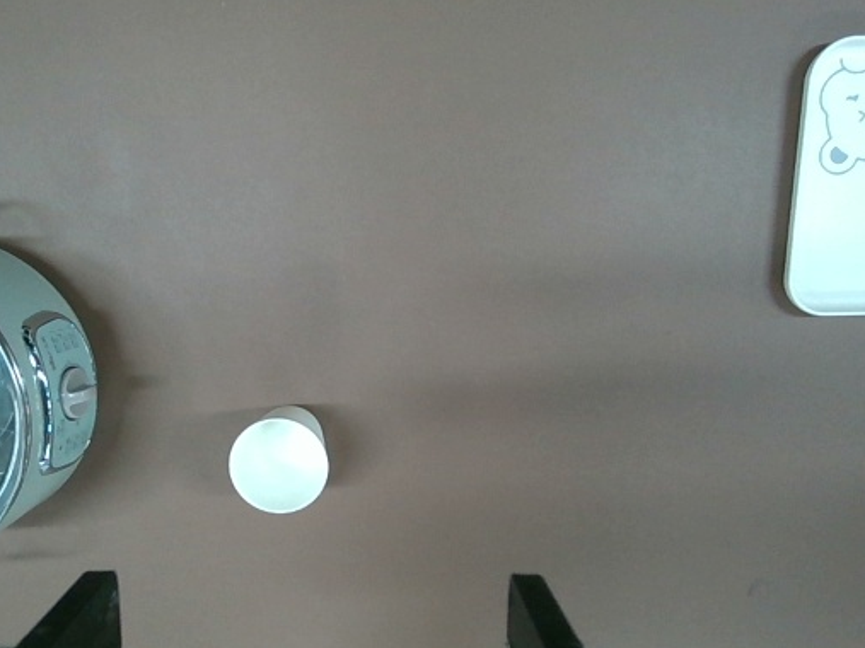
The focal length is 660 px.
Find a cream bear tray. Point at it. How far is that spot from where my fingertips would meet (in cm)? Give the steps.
Where the fingertips would meet: at (313, 610), depth: about 16.4 cm
Cream bear tray: at (848, 234), depth: about 55.0 cm
Forward = object depth - fingertip depth = 55.0 - 16.4 = 38.6 cm
Right of the fingertips: about 42.5 cm
Down from the fingertips: about -16.8 cm
Total distance = sqrt(forward^2 + right^2 + down^2) = sqrt(38.6^2 + 42.5^2 + (-16.8)^2) = 59.8 cm
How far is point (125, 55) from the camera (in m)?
0.539
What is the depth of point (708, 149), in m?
0.544
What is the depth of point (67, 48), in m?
0.539
